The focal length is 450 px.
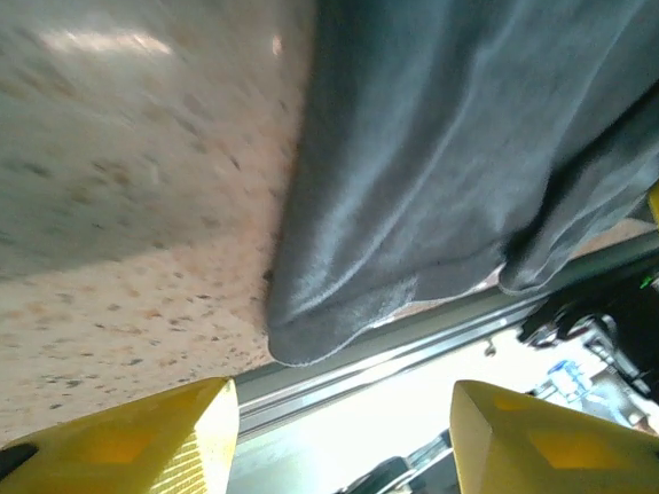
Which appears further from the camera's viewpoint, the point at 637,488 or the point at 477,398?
the point at 477,398

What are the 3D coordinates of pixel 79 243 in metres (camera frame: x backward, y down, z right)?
(-0.089, -0.001, -0.050)

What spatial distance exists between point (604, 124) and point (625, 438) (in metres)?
0.12

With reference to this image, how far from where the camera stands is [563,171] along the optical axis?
0.530ft

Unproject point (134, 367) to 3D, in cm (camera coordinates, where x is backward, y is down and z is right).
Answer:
(-13.6, 3.6, -5.9)

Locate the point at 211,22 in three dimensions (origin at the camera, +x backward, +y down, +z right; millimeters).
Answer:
(-66, -34, -18)

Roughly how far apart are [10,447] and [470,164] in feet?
0.39

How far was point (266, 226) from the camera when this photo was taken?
0.364 feet

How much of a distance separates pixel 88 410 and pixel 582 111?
7.23 inches

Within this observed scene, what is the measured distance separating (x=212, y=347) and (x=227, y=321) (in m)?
0.01

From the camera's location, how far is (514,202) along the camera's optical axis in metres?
0.16

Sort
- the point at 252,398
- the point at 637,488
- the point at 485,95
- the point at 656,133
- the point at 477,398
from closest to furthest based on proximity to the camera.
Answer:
the point at 637,488 → the point at 477,398 → the point at 485,95 → the point at 656,133 → the point at 252,398

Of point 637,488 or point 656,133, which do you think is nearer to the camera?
point 637,488

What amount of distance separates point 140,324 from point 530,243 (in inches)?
6.02

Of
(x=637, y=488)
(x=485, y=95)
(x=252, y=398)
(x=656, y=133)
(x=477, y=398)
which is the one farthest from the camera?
(x=252, y=398)

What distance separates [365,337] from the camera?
21.7 centimetres

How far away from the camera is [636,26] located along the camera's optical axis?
0.374 feet

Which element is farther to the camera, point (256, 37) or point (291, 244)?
point (291, 244)

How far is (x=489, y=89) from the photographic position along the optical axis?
0.10 metres

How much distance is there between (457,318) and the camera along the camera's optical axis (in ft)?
0.84

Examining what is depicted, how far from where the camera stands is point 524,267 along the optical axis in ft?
0.64

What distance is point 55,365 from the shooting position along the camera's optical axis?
0.12 metres
